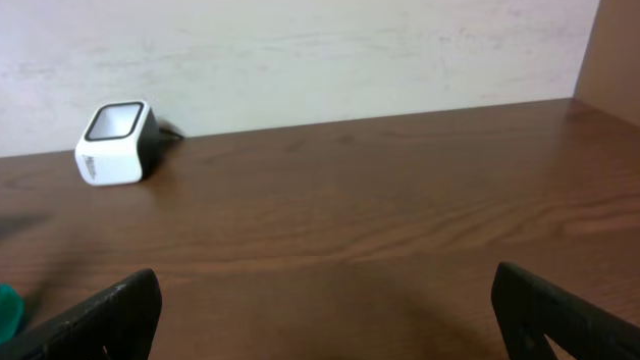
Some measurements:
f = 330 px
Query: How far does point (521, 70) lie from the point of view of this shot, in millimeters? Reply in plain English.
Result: Maybe 593 mm.
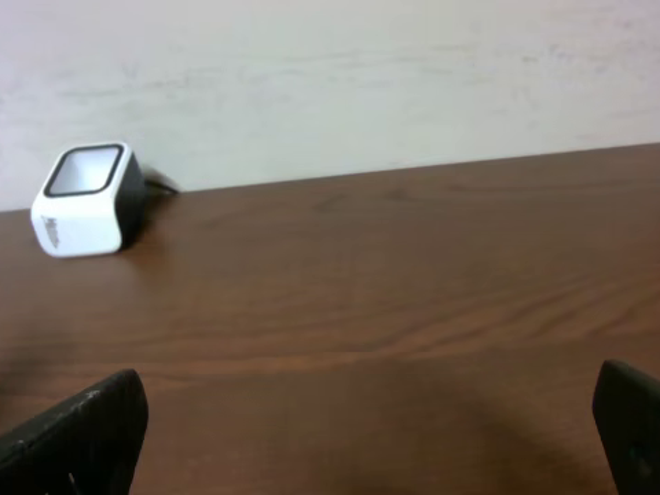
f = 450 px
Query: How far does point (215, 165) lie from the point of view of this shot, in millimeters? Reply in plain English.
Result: Maybe 599 mm.
